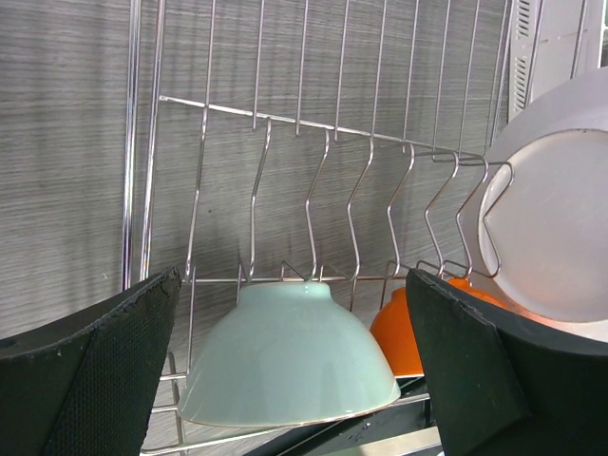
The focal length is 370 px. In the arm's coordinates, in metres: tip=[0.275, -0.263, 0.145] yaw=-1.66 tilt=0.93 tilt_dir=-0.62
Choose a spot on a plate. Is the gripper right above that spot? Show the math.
Plate: pixel (545, 223)
Going straight down, the gripper lands at: (192, 238)
Gap right in the picture ≈ 0.186 m
Gap up in the picture ≈ 0.012 m
Picture right, in the arm's axes = (cos(yaw), sin(yaw)) = (cos(-1.66), sin(-1.66)) = (-0.089, -0.996)
Picture up, in the arm's axes = (-sin(yaw), cos(yaw)) = (0.996, -0.089)
Move = gap right · picture right + gap up · picture up = 0.186 · (-0.089, -0.996) + 0.012 · (0.996, -0.089) = (-0.005, -0.186) m
New position = tip + move = (0.275, -0.263) + (-0.005, -0.186) = (0.270, -0.449) m
Length of the move = √((-0.005)² + (-0.186)²) = 0.186 m
Lined up (within 0.02 m)? 0.186 ≥ 0.02, so no
